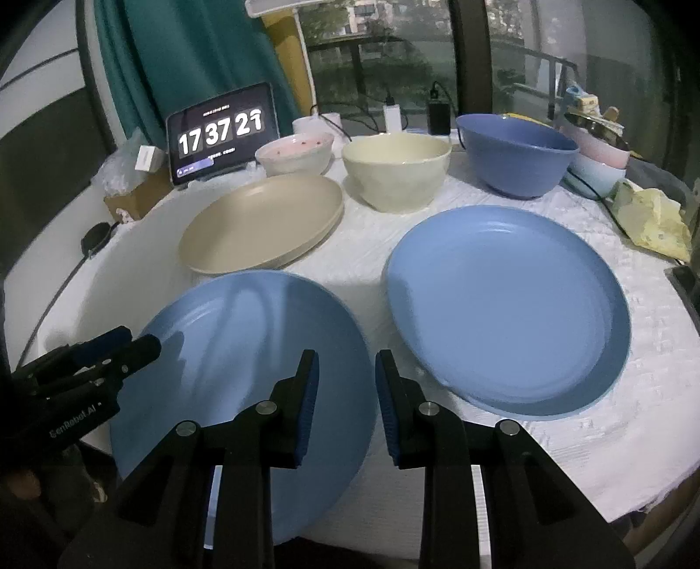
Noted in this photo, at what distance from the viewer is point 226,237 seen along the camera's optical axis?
0.293 metres

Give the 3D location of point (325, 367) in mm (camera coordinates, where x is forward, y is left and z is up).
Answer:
(163, 13, -51)

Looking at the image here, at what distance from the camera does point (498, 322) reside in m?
0.162

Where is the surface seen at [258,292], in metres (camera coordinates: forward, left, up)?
(0.204, 0.069, -0.005)

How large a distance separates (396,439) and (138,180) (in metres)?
0.591

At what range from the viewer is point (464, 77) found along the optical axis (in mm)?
416

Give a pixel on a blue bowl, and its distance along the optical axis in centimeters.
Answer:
[516,152], 20.8 centimeters

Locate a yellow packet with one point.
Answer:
(651,219)

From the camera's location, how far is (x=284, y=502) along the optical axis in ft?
0.346

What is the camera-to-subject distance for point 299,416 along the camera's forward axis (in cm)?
7.6

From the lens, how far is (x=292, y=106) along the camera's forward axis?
0.455 metres

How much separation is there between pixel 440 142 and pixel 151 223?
48.5 centimetres

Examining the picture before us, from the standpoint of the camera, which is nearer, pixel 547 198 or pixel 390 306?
pixel 390 306

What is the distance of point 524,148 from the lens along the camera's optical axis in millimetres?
198

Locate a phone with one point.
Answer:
(687, 280)

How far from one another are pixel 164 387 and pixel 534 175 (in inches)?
15.87

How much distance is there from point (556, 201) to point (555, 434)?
0.973 ft

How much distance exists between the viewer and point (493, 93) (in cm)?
44.8

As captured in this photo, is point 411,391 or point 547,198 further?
point 547,198

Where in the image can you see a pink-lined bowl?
(295,152)

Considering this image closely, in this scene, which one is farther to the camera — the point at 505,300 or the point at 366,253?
the point at 366,253

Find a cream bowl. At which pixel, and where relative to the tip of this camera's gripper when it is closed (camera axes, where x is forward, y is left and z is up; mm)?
[395,170], offset (98, -44, 141)

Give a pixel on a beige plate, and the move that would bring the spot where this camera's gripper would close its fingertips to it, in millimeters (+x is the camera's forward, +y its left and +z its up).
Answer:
[262,223], offset (171, 99, 109)
